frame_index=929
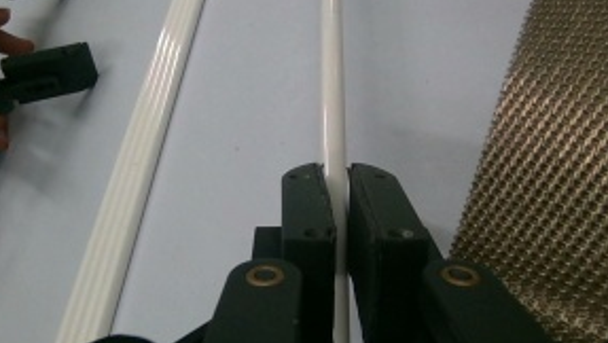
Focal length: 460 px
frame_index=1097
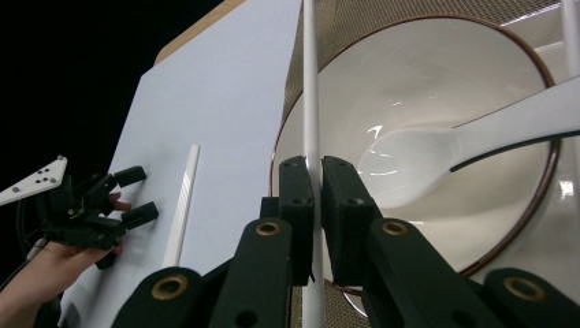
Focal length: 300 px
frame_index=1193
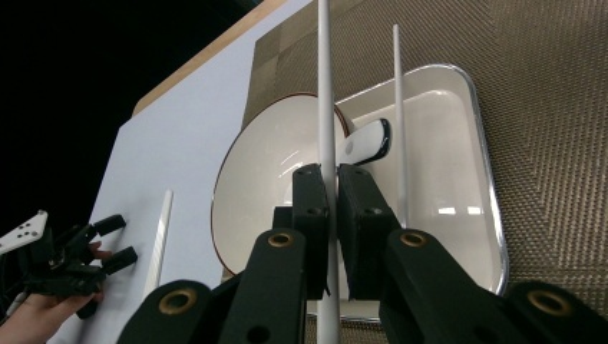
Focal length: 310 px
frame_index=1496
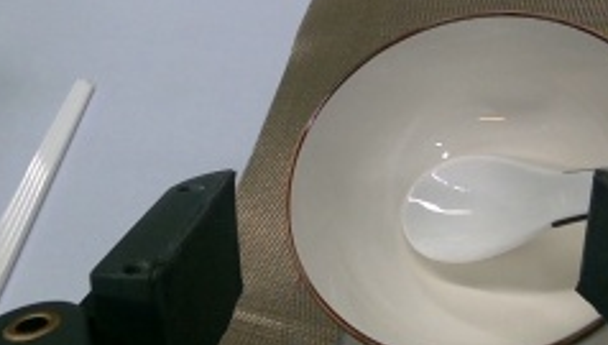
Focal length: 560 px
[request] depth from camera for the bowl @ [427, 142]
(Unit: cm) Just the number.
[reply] 20.8
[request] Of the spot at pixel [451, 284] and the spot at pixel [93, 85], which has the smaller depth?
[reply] spot at pixel [451, 284]
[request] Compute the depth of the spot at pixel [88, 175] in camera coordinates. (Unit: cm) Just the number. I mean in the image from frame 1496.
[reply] 33.4
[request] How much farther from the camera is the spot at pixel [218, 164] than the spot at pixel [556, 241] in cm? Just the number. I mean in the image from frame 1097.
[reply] 20.3
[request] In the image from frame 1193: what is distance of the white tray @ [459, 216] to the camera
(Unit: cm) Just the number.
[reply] 17.1
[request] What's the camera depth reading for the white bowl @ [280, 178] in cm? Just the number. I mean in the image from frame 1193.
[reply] 23.7
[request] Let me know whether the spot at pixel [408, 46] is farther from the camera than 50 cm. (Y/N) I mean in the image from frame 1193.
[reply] N.
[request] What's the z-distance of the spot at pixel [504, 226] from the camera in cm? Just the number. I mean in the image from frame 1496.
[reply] 17.8
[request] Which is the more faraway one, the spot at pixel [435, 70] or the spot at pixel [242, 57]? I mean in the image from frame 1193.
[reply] spot at pixel [242, 57]
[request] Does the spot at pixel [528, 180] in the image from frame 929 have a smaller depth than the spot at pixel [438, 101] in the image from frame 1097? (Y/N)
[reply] Y.
